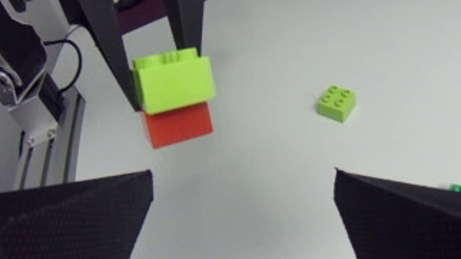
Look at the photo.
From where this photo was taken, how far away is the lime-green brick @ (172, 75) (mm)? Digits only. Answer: 135
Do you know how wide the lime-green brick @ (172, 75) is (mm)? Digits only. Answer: 33
